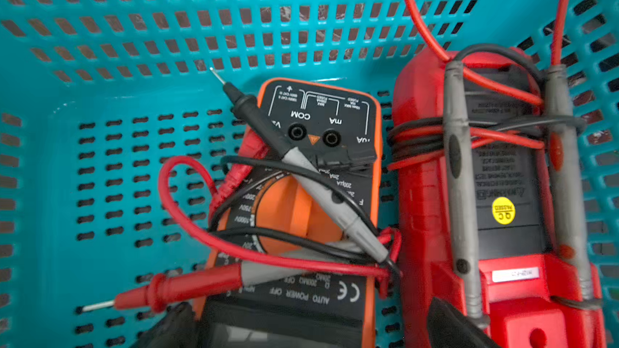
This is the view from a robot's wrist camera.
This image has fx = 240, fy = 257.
Does a leftward nudge carry the red probe near (176, 291) away from the centre or toward the centre of the image? -> away from the centre
If the camera were pointing due north, would the grey-and-black probe near (320, 193) be west or east of the red multimeter near (492, 202)? -> west
To line the red probe near (176, 291) up horizontally with the red multimeter near (492, 202) in the image, which way should it slide, right or left? -> right
